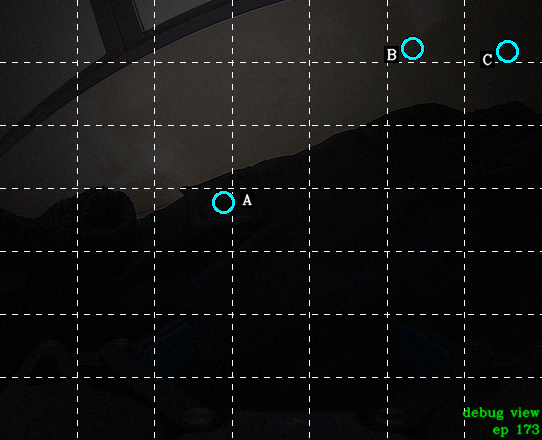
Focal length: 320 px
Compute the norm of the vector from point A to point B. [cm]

33.0 centimeters

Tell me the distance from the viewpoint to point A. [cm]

29.8 centimeters

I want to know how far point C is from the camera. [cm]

33.5 centimeters

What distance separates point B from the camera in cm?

37.4 centimeters

